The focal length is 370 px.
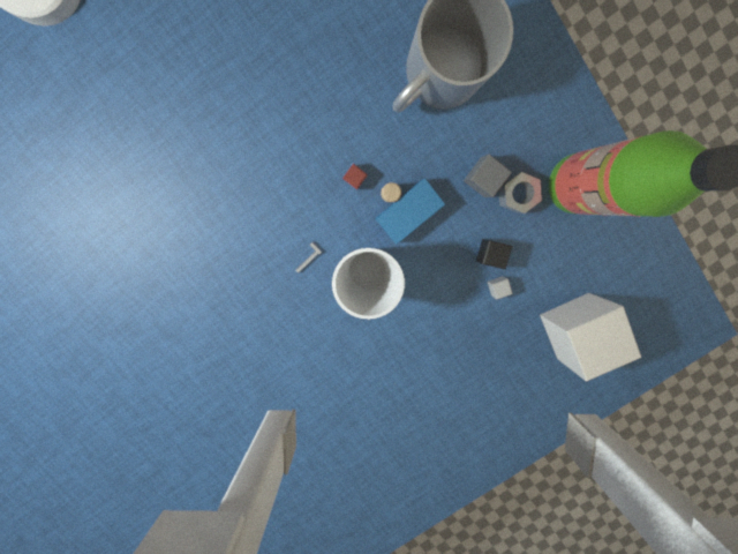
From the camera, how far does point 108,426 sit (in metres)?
0.47

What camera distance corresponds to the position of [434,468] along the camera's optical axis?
492 mm

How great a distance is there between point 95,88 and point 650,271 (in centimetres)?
66.2

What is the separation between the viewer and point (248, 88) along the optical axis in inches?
15.84

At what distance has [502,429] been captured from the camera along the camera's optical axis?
1.587ft

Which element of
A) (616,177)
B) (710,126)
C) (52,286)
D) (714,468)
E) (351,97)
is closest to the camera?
(616,177)

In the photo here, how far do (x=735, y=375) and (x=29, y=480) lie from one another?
1905mm

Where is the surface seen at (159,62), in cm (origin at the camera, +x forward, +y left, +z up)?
(39.6, 22.2, 22.7)

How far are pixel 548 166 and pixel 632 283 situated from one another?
0.581 ft

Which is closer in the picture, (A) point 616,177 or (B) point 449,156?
(A) point 616,177

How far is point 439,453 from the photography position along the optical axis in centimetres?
48.8

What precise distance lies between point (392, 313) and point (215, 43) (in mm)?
352

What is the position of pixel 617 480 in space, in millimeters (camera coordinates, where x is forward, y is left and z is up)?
(116, -77, -63)

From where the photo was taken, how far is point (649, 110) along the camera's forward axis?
3.724ft

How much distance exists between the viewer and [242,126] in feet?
1.34

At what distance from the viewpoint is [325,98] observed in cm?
40.6

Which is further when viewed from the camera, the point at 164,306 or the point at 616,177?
the point at 164,306
